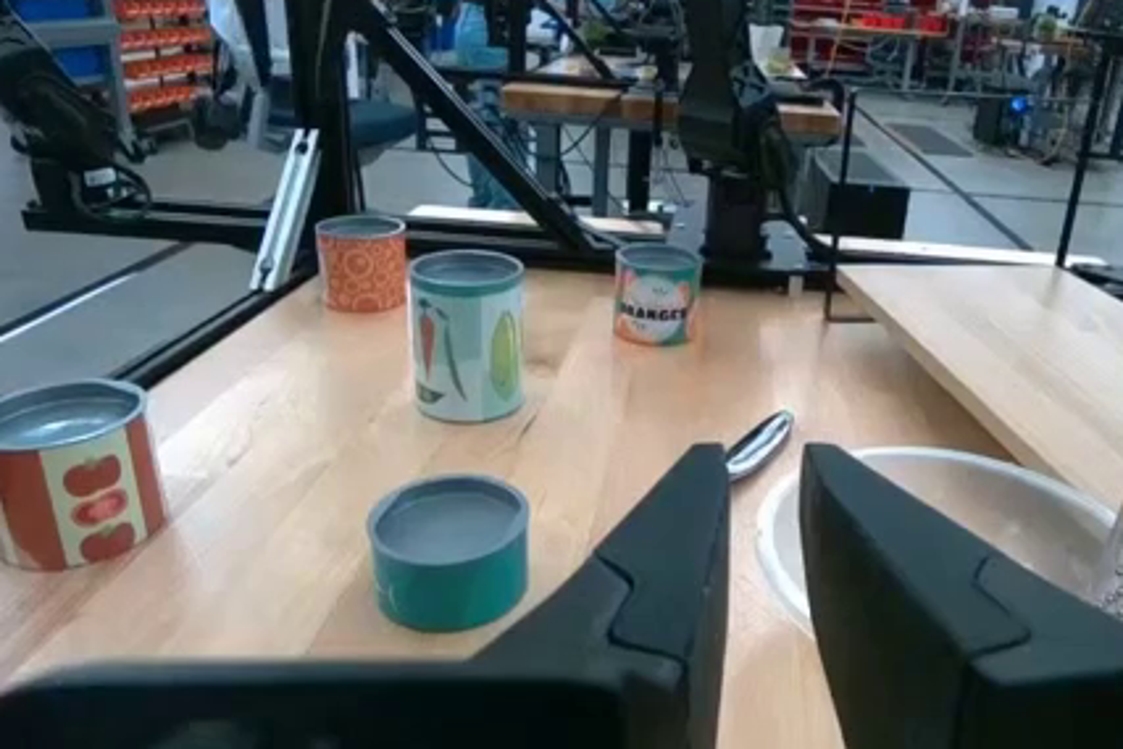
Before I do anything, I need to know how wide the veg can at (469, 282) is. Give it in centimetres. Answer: Approximately 6.0cm.
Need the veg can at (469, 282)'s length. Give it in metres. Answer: Approximately 0.105m.
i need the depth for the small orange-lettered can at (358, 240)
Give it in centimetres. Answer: Approximately 62.6cm.
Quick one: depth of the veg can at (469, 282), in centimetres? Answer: Approximately 46.6cm.
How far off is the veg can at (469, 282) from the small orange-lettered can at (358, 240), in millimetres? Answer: Approximately 207mm.
